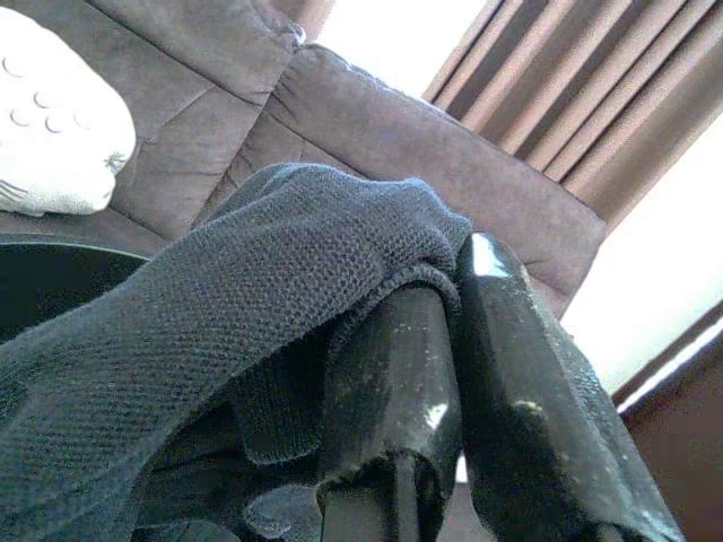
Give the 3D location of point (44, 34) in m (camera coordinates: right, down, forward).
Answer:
(-0.438, -0.317, 0.626)

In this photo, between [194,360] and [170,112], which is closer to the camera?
[194,360]

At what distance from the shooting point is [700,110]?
3.273 feet

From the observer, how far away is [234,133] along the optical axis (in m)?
0.859

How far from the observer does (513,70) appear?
99.7 cm

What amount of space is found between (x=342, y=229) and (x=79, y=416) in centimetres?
4.4

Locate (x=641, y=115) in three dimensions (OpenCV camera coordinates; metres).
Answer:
(0.617, -0.326, 0.994)

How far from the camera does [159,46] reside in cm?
80.4

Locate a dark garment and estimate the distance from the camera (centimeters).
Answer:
(250, 293), 6.2 centimeters

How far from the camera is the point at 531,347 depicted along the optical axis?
60 millimetres

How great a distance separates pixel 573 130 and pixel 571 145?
3.7 centimetres

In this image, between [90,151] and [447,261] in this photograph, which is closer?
[447,261]

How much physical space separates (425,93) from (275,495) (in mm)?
1089

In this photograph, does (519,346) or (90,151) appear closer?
(519,346)

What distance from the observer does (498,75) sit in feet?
3.324

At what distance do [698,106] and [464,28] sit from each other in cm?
54.3

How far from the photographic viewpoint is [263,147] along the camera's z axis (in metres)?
0.877

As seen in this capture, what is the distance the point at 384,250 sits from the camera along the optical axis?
6.8 centimetres
